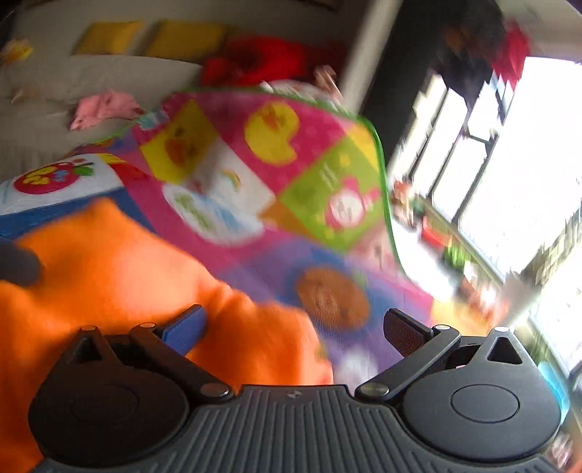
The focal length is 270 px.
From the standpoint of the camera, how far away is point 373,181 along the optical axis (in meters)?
0.56

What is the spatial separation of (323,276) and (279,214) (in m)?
0.29

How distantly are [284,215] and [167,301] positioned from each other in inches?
18.56

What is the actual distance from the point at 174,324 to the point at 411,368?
85 mm

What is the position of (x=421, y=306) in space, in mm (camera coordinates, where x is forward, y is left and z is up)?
(321, -166, -80)

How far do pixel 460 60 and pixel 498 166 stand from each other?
1.08 metres

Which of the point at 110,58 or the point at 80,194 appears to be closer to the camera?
the point at 80,194

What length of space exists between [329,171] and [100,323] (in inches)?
20.17

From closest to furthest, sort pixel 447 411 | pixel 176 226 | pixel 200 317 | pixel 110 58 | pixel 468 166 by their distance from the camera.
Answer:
1. pixel 447 411
2. pixel 200 317
3. pixel 176 226
4. pixel 110 58
5. pixel 468 166

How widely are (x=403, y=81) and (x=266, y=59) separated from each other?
550mm

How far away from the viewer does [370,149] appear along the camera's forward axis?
0.53m

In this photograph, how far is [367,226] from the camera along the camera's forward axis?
590 mm

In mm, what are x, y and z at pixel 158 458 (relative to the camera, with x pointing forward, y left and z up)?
(32, 24, -38)

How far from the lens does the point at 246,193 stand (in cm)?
55.0

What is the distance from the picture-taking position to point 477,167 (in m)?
2.28

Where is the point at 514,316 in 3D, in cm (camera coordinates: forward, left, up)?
(113.2, -126.3, -40.4)

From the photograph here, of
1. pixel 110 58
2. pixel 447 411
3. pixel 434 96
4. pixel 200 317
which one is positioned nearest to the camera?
pixel 447 411

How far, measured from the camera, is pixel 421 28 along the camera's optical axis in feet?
2.54

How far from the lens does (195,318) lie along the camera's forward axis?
0.11m

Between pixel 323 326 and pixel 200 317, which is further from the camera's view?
pixel 323 326

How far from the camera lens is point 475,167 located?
7.538 feet

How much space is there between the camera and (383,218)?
591 mm

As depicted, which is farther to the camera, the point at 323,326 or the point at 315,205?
the point at 315,205
